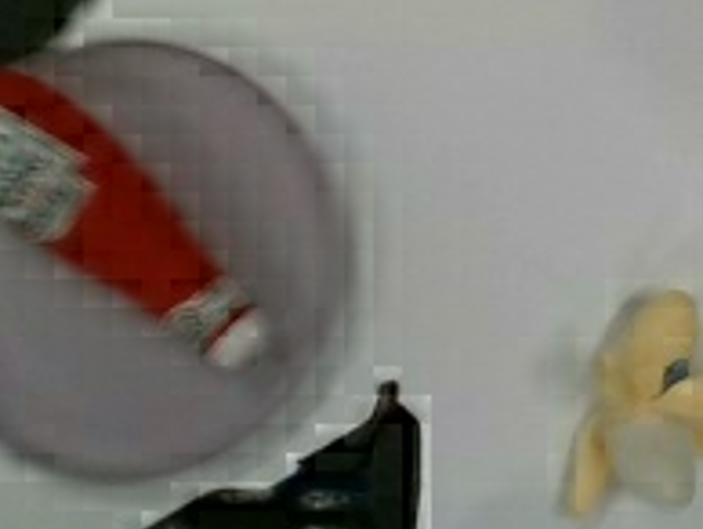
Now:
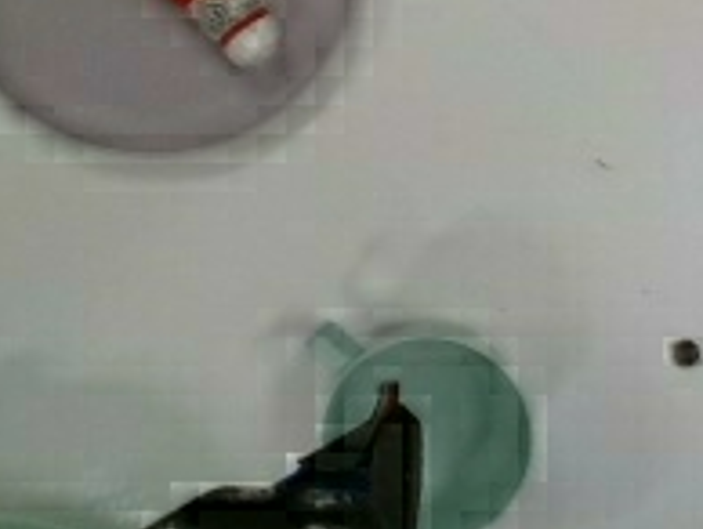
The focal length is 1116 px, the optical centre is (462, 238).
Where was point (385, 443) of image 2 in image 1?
on the gripper
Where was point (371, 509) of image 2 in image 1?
on the gripper
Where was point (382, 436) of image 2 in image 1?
on the gripper
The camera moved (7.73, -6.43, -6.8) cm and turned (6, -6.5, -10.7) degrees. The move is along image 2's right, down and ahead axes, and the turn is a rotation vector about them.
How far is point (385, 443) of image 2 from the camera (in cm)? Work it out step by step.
Same point in image 1: it moves with the camera, so can't triangulate
Depth ≈ 14.3 cm
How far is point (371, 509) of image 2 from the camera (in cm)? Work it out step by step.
Same point in image 1: it moves with the camera, so can't triangulate
Depth ≈ 12.2 cm
